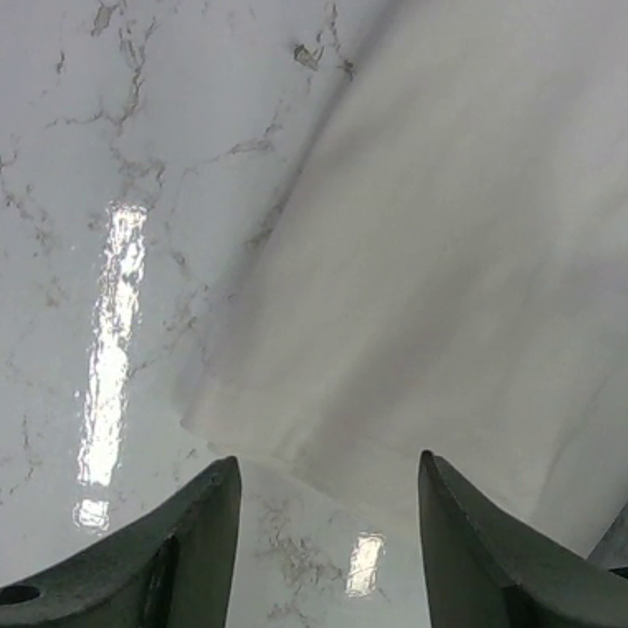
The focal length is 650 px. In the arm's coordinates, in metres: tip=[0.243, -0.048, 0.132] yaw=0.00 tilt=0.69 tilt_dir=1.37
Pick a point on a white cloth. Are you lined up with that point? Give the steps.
White cloth: at (561, 199)
Where the gripper would land if lowered vertically: (282, 378)
Offset right in the image ≈ 0.117 m
Offset up in the image ≈ 0.072 m
Image right, in the arm's axes = (cos(yaw), sin(yaw)) = (cos(0.00), sin(0.00)) = (1.000, 0.000)
Image up, in the arm's axes = (-sin(yaw), cos(yaw)) = (0.000, 1.000)
Move = offset right * image right + offset up * image up = 0.117 * (1.000, 0.000) + 0.072 * (0.000, 1.000) = (0.117, 0.072) m
New position = tip + move = (0.243, -0.048) + (0.117, 0.072) = (0.360, 0.024) m
Length of the move = sqrt(0.117^2 + 0.072^2) = 0.137 m
Lined up (within 0.02 m)? 0.137 >= 0.02, so no
